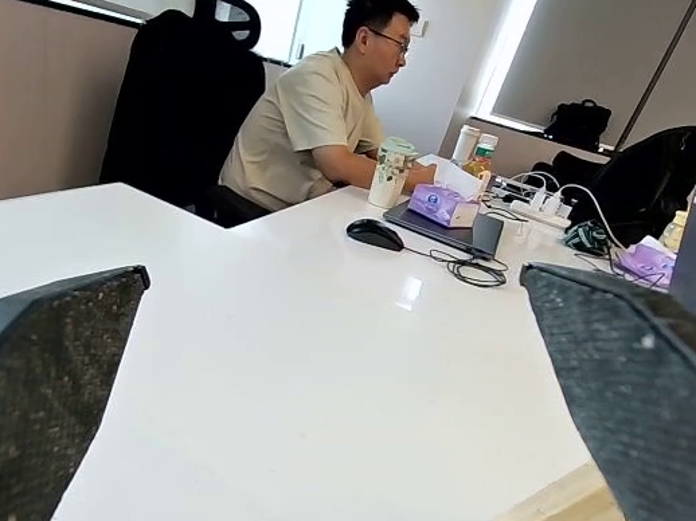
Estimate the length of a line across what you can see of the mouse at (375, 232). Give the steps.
Actual size: about 9.4 cm
Edges: (350, 225), (402, 240)
Size in pixels = sqrt((402 - 350)^2 + (240 - 225)^2) = 54 px
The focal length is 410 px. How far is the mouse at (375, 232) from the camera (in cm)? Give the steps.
Distance from the camera = focal length * actual size / size in pixels = 410 * 9.4 / 54 = 71.4 cm
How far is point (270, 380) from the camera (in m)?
0.36
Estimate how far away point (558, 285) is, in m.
0.08
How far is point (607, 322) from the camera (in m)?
0.07
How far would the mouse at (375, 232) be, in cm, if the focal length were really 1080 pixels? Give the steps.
Distance from the camera = focal length * actual size / size in pixels = 1080 * 9.4 / 54 = 188.0 cm
